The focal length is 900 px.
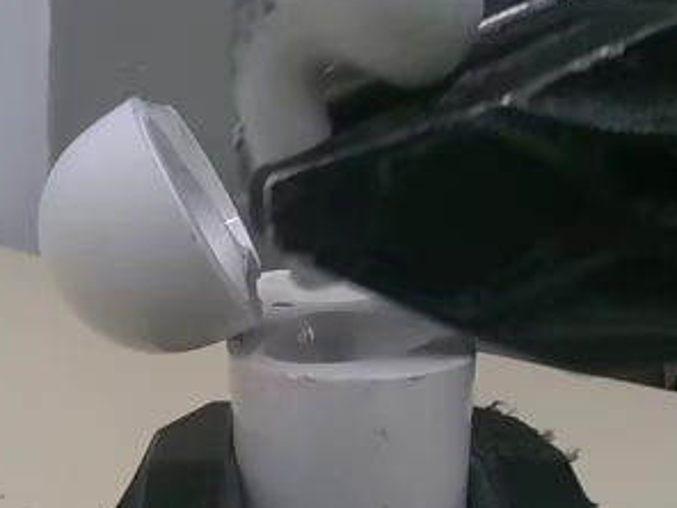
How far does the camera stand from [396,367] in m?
0.068

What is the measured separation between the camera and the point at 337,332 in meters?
0.070

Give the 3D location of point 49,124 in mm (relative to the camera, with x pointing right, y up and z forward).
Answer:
(-265, 117, 825)

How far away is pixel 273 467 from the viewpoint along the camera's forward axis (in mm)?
70

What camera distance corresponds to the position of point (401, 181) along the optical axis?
0.207ft

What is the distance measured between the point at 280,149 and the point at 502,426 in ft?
0.108

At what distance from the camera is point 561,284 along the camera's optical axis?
6.5 centimetres

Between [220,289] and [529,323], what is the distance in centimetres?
2.3

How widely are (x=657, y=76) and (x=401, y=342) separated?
0.084 feet

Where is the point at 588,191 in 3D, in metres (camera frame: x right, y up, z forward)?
(0.017, 0.004, 0.063)

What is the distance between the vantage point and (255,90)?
6.9 centimetres

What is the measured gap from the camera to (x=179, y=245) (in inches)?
2.64

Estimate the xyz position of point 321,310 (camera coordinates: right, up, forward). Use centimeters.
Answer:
(-0.1, -0.4, 7.0)

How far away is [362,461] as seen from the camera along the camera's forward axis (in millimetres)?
67

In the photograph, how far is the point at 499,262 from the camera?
0.065 metres
